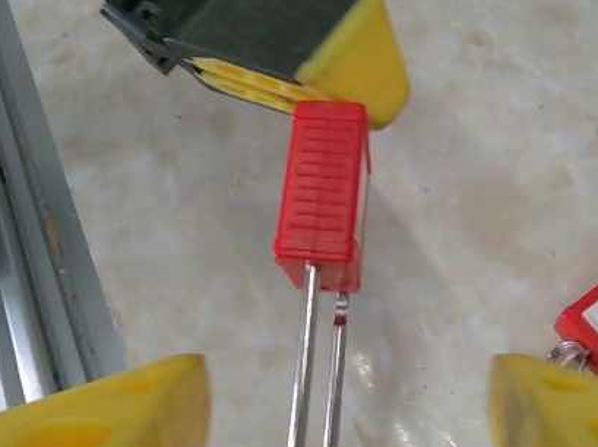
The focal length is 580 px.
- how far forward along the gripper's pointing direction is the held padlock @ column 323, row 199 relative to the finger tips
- 0.057m.
